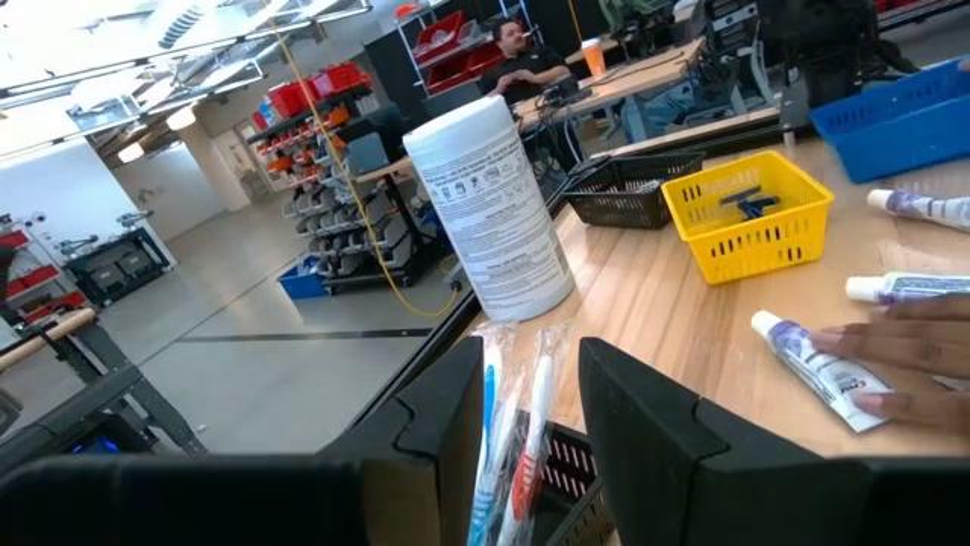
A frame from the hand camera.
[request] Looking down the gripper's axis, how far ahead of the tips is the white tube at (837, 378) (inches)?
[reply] Roughly 6.1 in ahead of the tips.
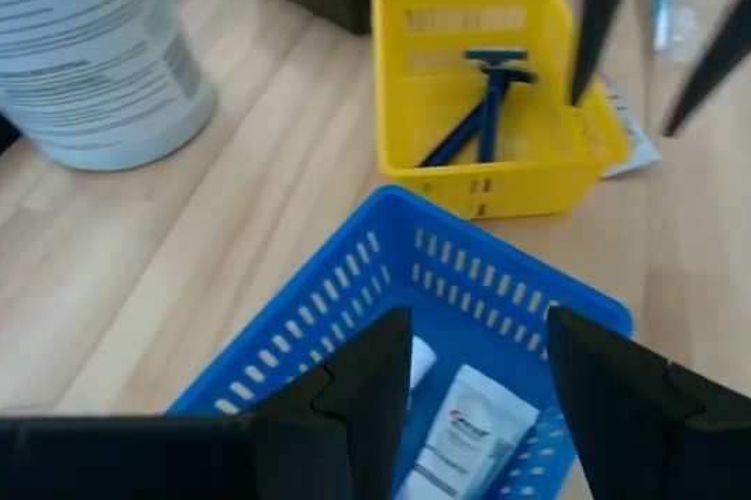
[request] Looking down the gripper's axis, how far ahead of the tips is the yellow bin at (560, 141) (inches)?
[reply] Roughly 7.1 in ahead of the tips.
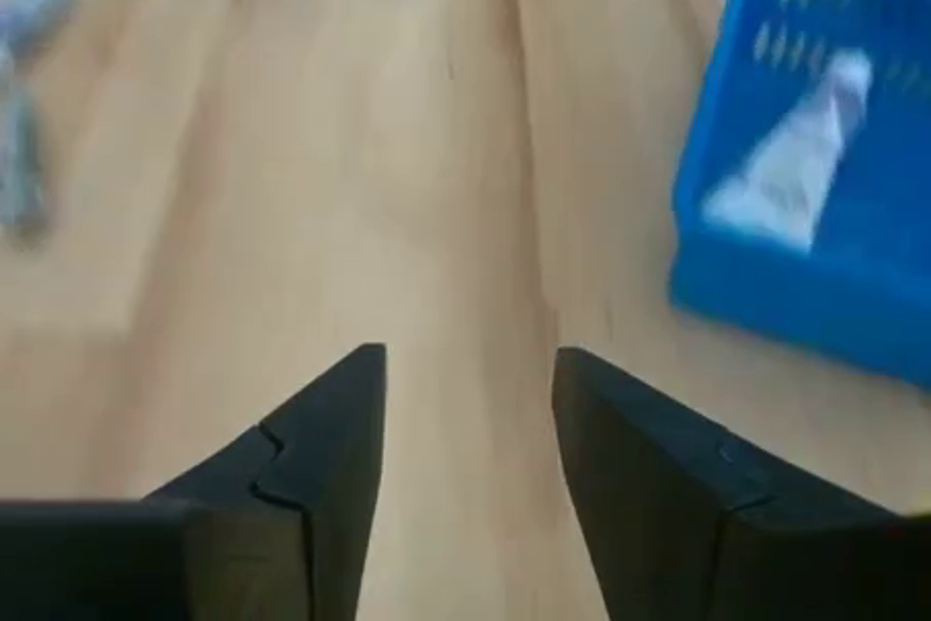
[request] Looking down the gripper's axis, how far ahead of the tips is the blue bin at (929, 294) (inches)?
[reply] Roughly 1.8 in ahead of the tips.
